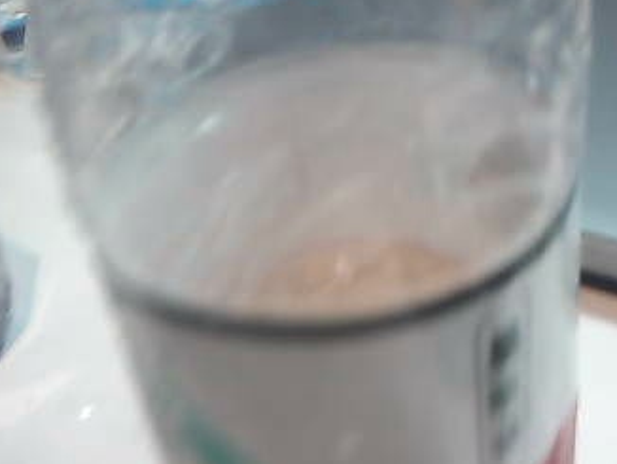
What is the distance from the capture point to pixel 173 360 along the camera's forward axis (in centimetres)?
10.0

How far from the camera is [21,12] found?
426 millimetres

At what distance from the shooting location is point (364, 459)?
9.9 centimetres

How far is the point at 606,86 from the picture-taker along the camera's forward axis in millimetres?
327

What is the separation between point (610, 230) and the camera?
0.838 ft

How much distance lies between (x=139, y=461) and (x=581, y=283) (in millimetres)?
142

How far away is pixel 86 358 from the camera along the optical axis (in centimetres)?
27.8

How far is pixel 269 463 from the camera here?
0.101 metres

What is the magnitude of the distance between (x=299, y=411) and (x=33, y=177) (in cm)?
30.4

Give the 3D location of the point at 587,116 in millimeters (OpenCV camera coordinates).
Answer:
(104, -43, 310)

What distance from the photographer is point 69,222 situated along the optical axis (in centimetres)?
34.2

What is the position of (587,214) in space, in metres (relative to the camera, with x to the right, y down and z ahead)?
(0.087, -0.005, 0.263)

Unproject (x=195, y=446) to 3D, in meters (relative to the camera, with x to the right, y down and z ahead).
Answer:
(-0.013, 0.025, 0.106)

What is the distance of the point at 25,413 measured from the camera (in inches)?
10.37
